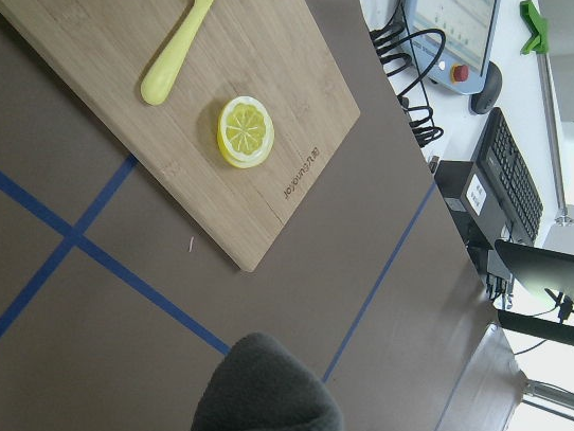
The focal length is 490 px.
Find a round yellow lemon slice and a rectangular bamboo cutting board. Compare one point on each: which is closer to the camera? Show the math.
Round yellow lemon slice: pixel (245, 131), depth ≈ 44.4 cm
Rectangular bamboo cutting board: pixel (301, 93), depth ≈ 51.0 cm
Comparison: 44.4 < 51.0
Closer: round yellow lemon slice
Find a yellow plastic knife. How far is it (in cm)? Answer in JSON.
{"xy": [175, 57], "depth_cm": 39.5}
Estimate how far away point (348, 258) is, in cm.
64.4
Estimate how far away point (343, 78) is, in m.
0.55
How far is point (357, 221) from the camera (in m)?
0.64
